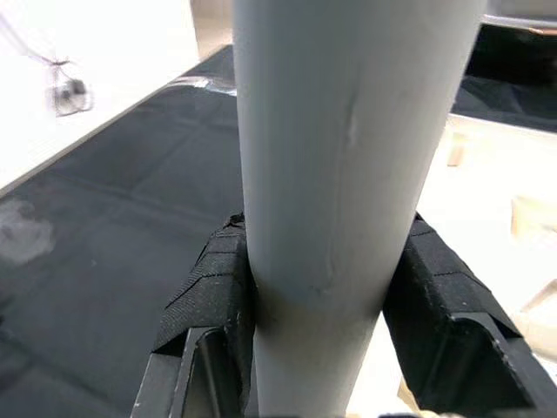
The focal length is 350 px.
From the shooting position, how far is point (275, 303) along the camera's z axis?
0.240 feet

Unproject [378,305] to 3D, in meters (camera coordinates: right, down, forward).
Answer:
(0.022, 0.021, 0.076)

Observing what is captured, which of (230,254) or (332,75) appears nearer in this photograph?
(332,75)

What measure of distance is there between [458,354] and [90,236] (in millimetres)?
426

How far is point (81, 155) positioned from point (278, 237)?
1.847 ft

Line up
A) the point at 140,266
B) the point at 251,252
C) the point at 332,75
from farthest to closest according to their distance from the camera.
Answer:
the point at 140,266 > the point at 251,252 > the point at 332,75

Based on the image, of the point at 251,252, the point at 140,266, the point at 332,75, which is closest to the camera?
the point at 332,75

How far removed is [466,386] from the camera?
62 millimetres

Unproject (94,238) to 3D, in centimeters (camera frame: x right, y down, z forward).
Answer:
(-21.1, 3.7, 40.7)

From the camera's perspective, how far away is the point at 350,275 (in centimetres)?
6.4

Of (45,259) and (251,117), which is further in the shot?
(45,259)

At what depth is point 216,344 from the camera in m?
0.061

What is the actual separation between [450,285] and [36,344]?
1.176 ft

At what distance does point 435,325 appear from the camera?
0.204 feet

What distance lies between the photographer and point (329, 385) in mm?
89

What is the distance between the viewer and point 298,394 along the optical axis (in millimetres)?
93

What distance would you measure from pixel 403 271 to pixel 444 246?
0.034 ft

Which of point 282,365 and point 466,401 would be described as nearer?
point 466,401

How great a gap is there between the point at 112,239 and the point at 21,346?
0.133 m

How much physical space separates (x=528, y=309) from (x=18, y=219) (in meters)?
0.552

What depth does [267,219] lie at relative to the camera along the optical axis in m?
0.062

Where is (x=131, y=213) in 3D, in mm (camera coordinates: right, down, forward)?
(-182, 9, 441)

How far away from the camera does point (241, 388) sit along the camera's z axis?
68mm
